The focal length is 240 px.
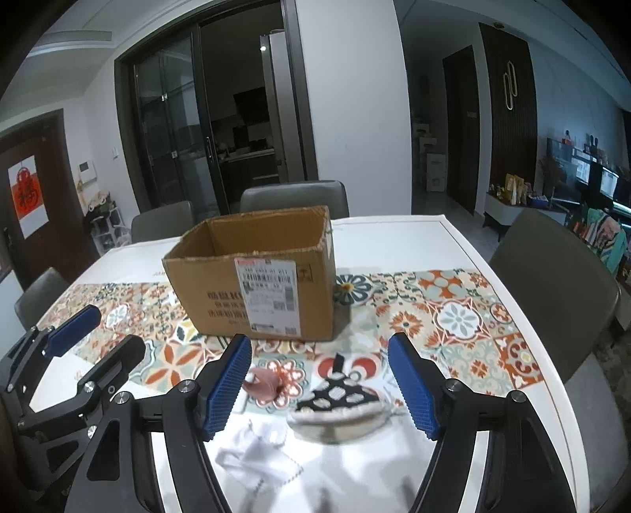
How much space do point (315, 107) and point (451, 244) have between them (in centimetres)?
116.6

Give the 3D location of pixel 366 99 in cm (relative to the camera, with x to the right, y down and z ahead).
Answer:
(27.7, -99.7, 112.8)

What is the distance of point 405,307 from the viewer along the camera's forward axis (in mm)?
381

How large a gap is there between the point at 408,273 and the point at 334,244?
0.20 m

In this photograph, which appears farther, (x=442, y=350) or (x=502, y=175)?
(x=502, y=175)

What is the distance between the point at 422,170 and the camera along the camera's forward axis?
10.377ft

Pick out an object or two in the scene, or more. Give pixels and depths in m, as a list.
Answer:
- black-and-white spotted pouch [338, 406]: 0.215 m
- pink scrunchie [262, 385]: 0.288 m
- white table [453, 233]: 0.579 m
- mask [260, 453]: 0.209 m
- colourful tile-pattern runner [453, 315]: 0.347 m

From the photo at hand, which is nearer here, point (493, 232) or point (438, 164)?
point (493, 232)

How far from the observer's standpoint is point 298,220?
0.39 metres

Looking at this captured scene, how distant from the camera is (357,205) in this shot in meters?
1.52

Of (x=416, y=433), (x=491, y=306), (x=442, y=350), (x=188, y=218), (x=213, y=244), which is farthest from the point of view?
(x=188, y=218)

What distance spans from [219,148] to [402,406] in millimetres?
4170

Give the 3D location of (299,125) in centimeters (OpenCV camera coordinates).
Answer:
(-12.5, -91.7, 132.7)

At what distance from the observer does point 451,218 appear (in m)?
2.42

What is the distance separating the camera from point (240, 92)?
8.919 feet

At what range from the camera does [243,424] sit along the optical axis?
0.24 metres

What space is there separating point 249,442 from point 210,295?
20.0 centimetres

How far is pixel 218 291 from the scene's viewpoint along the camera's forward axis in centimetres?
30.5
